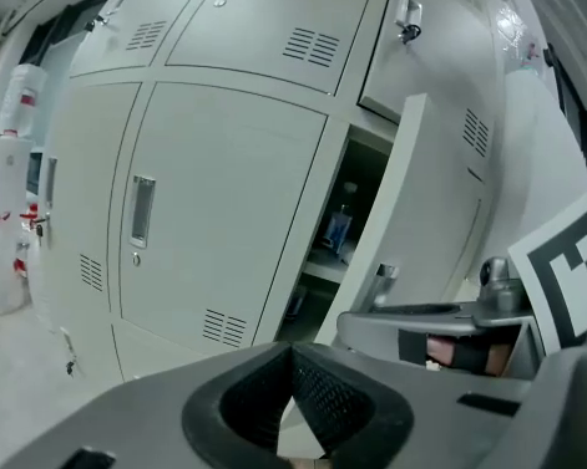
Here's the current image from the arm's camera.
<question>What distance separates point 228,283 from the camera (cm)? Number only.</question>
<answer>25.4</answer>
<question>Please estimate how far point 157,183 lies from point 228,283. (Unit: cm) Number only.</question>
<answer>17.4</answer>
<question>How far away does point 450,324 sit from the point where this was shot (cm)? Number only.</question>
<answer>6.8</answer>
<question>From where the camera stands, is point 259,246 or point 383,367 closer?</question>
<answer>point 383,367</answer>
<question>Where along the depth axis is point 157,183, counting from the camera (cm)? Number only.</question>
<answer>22.6</answer>
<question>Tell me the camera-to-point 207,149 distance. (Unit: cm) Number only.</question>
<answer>22.2</answer>
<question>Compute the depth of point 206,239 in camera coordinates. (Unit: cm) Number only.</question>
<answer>24.2</answer>
